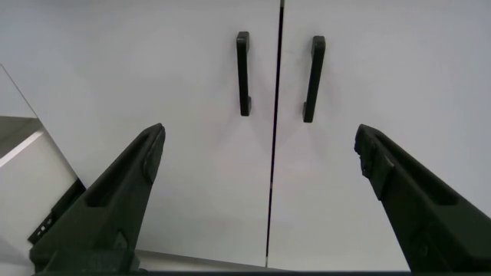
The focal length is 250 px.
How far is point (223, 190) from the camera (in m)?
0.458
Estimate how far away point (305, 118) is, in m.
0.316
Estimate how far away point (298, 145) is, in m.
0.369
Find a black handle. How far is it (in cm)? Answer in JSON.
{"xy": [317, 41], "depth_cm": 26.3}
